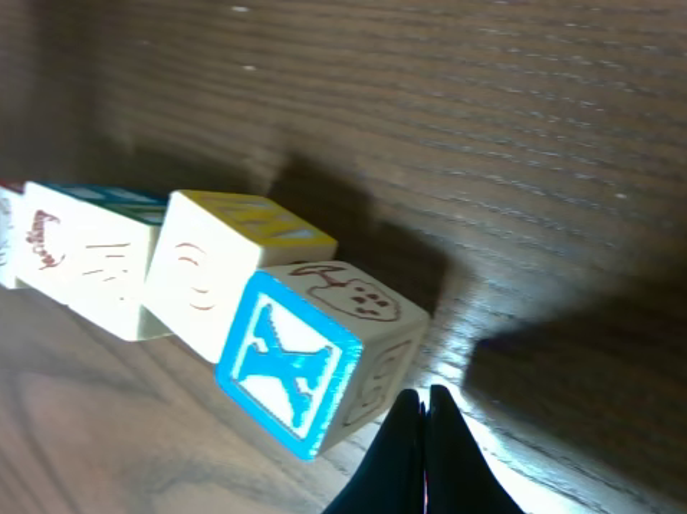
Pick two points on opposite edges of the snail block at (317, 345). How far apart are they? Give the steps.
Real span ≈ 3.9 cm
Edge pixels: (266, 427), (363, 273)
Apparent span = sqrt((363 - 266)^2 + (427 - 273)^2) = 182 px
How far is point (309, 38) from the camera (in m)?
0.123
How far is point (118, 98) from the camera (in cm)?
16.0
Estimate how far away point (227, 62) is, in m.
0.136
